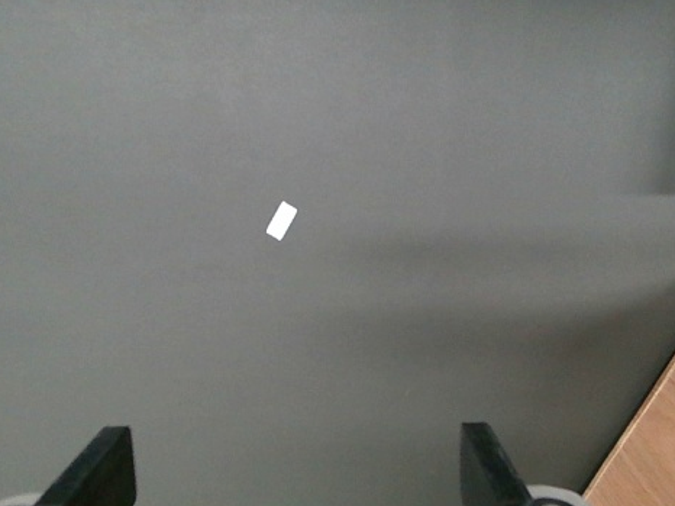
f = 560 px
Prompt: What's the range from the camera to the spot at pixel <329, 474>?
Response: It's roughly 649 mm from the lens.

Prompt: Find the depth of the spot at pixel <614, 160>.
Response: I'd say 545 mm.

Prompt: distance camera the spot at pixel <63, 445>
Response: Close to 641 mm.

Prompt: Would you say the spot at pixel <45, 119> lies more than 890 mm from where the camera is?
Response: no

